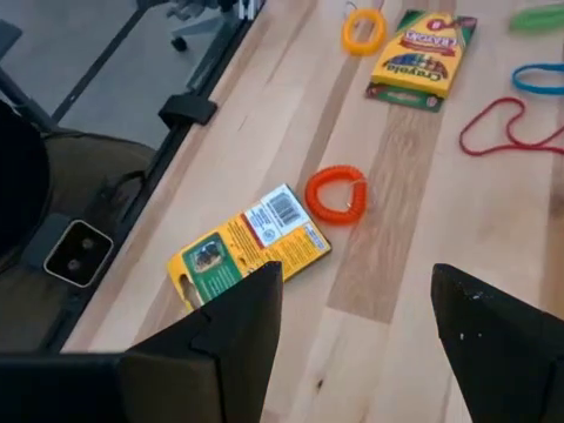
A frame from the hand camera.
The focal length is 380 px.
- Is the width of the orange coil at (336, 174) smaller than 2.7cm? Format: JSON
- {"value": false}
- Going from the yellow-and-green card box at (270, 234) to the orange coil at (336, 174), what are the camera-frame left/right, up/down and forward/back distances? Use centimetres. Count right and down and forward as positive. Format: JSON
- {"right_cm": 5.0, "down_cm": -4.8, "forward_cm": 2.4}
